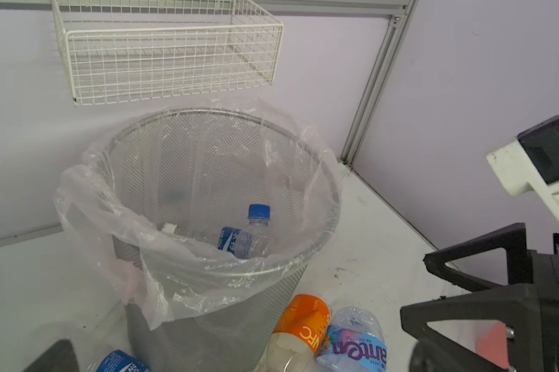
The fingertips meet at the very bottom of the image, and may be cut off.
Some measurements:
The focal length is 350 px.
the blue-capped bottle @ (246, 233) depth estimate: 0.51 metres
